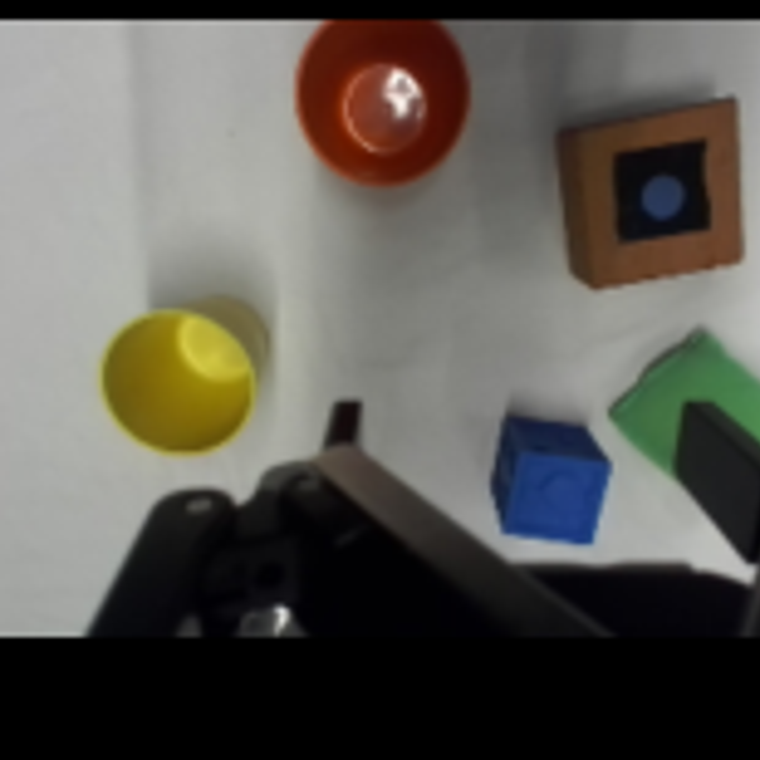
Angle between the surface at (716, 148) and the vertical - 85°
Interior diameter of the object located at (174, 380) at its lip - 2.9 inches
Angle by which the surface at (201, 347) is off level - 4°
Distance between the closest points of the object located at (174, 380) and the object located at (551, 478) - 5.9 inches
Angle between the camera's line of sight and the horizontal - 72°
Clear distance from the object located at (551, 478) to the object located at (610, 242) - 3.7 inches
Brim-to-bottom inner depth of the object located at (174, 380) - 2.9 inches
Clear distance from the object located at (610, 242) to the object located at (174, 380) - 7.2 inches
